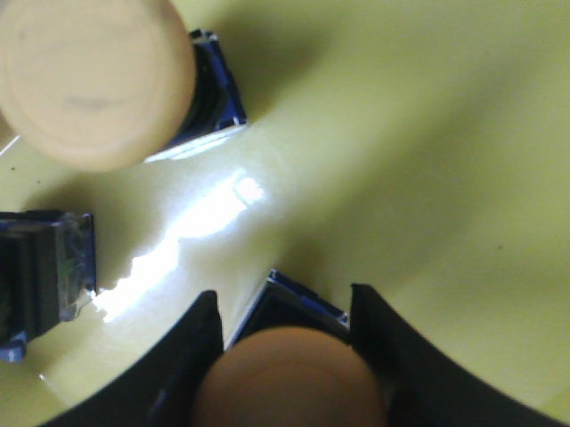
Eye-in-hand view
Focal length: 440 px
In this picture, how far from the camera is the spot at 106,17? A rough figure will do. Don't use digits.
Eight centimetres
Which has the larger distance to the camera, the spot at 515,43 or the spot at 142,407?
The spot at 515,43
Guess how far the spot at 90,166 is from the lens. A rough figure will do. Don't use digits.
Nine centimetres
